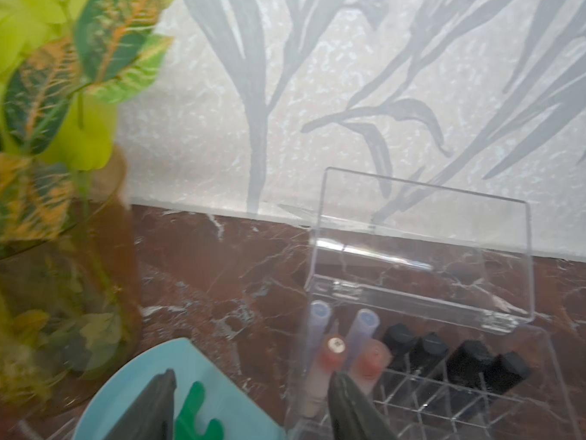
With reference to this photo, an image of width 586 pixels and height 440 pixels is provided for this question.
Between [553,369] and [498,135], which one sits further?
[498,135]

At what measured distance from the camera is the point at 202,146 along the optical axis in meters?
0.419

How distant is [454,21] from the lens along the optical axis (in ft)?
1.191

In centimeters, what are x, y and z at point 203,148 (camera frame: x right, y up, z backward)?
(-13.7, 10.1, -42.1)

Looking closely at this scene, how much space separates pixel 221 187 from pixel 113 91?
31.8cm

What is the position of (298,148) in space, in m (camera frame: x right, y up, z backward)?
(0.004, 0.098, -0.432)

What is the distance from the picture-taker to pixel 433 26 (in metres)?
0.363

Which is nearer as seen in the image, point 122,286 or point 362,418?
point 362,418

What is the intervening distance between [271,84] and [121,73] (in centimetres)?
26.7

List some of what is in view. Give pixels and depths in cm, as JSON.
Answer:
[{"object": "organizer", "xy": [486, 433], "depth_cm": 27.9}]

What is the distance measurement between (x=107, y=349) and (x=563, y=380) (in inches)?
17.69

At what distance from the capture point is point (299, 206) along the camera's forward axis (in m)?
0.487

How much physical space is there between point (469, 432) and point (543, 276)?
0.296 metres

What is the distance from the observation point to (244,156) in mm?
434

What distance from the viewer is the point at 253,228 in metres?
0.429

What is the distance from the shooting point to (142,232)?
377 mm

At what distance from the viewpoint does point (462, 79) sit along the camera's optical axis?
0.399 metres

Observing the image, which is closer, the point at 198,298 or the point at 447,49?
the point at 198,298
